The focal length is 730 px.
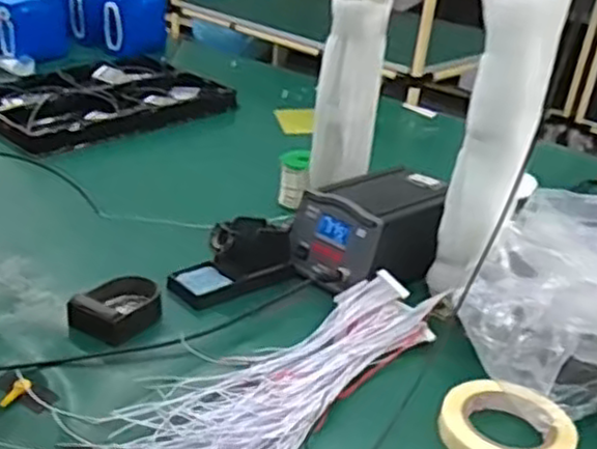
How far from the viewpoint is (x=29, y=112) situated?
4.394ft

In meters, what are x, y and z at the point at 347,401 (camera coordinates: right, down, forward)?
(0.047, 0.175, 0.705)

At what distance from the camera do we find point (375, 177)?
96.0 centimetres

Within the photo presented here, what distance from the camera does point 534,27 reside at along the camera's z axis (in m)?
0.76

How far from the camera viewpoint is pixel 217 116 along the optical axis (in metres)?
1.48

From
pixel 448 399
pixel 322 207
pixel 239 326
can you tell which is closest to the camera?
pixel 448 399

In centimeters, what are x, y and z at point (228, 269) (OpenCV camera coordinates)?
(-8.7, 5.6, 87.7)

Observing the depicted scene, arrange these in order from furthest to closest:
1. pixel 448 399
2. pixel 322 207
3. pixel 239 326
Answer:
pixel 322 207 → pixel 239 326 → pixel 448 399

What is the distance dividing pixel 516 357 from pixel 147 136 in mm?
879

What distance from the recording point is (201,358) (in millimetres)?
739

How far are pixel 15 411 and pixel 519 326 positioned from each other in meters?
0.48

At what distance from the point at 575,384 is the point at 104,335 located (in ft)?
1.56

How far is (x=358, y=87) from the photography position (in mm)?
918

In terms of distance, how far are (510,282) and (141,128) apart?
83.2 cm

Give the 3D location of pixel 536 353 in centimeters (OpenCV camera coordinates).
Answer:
(21.1, 11.9, 67.6)

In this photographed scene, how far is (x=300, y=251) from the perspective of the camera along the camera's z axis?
35.62 inches

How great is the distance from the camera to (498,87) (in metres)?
0.79

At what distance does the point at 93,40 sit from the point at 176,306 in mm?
1216

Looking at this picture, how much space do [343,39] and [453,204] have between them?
0.23 meters

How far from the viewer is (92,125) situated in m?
1.33

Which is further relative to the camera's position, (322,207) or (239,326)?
(322,207)

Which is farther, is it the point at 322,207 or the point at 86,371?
the point at 322,207
